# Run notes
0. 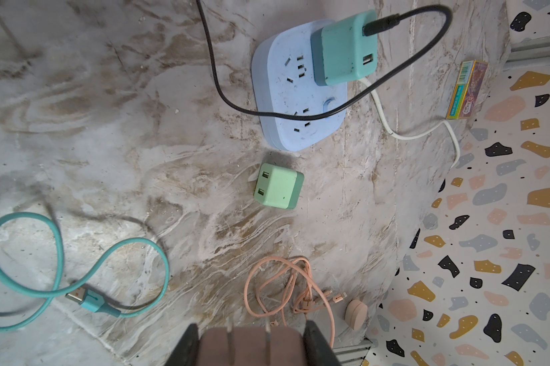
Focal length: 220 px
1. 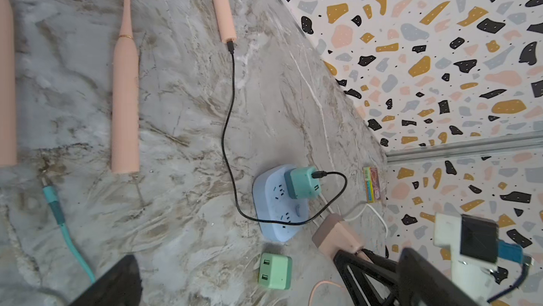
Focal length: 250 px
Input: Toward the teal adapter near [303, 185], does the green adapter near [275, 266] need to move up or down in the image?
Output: up
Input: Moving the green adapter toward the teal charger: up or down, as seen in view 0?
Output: up
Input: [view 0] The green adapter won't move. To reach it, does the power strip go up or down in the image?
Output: down
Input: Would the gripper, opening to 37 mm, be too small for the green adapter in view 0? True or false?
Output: true
